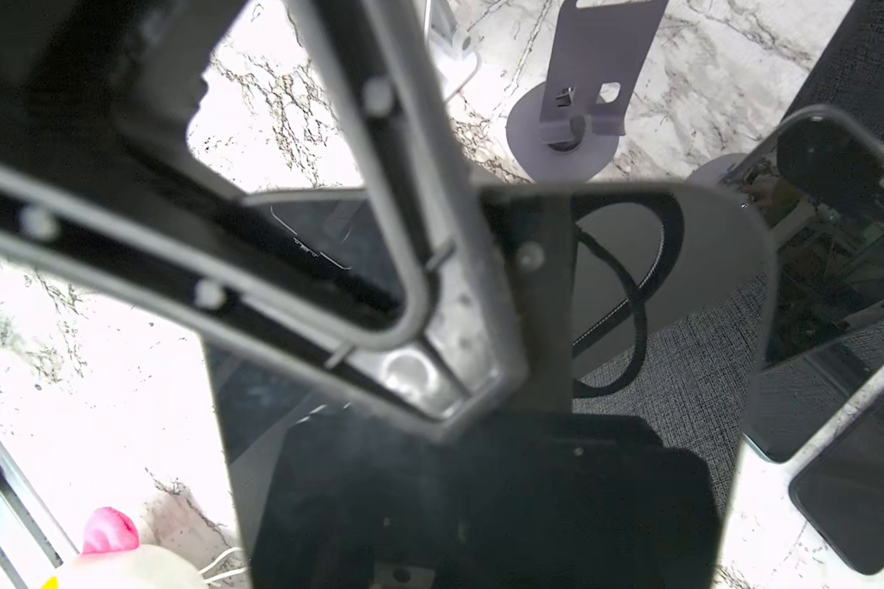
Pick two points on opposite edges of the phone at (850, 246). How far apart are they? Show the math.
Physical size ≈ 7.3 cm
Edges: (794, 114), (881, 319)
Apparent size = √((881 − 794)² + (319 − 114)²) = 223 px
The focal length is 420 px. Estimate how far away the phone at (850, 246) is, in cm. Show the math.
Depth = focal length × physical size ÷ apparent size = 420 × 7.3 ÷ 223 = 13.7 cm
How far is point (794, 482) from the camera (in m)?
0.290
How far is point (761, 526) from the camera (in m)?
0.290
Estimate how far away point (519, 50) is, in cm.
34.2
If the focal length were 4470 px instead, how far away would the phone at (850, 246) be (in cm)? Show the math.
Depth = focal length × physical size ÷ apparent size = 4470 × 7.3 ÷ 223 = 146.3 cm
